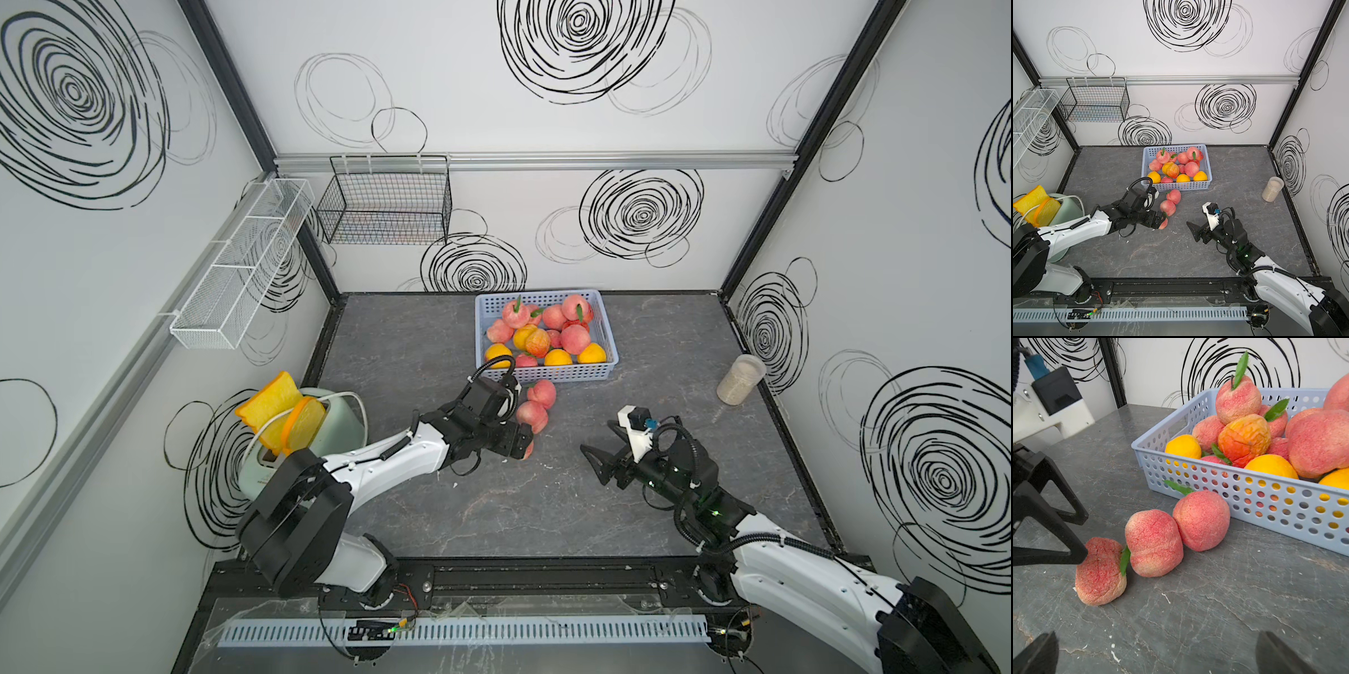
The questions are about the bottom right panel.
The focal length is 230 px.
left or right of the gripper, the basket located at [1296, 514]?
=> right
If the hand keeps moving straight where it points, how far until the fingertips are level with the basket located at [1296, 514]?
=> around 0.164 m
